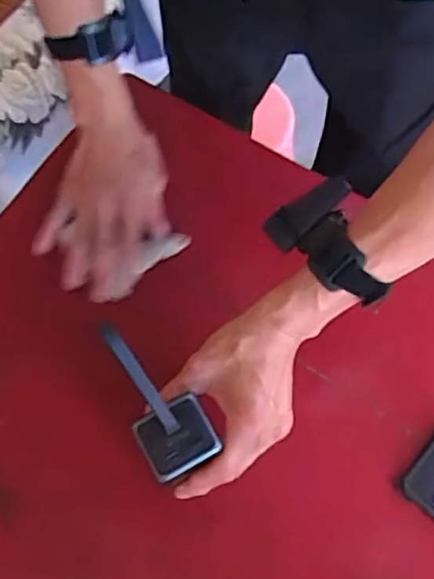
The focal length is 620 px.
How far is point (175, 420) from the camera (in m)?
0.393
